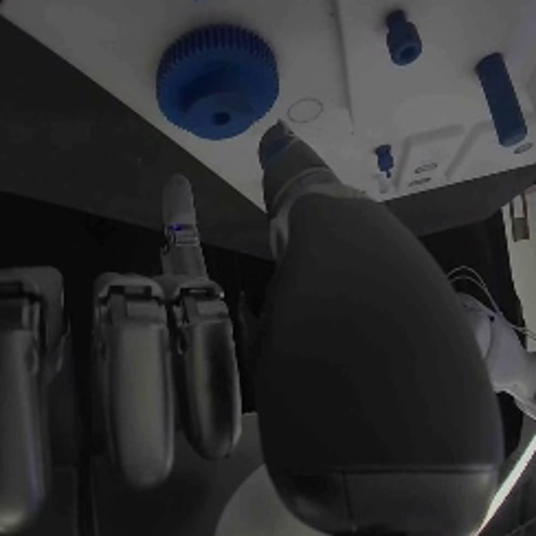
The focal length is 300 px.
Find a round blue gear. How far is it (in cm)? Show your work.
Position in the image: (214, 82)
Edge pixels: (176, 40), (256, 119)
Apparent size = sqrt((256 - 176)^2 + (119 - 40)^2) = 112 px
Physical size: about 4.7 cm
Distance = focal length * physical size / apparent size = 300 * 4.7 / 112 = 12.6 cm
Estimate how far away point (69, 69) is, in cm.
12.1
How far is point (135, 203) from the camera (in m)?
0.286
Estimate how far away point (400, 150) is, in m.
0.238
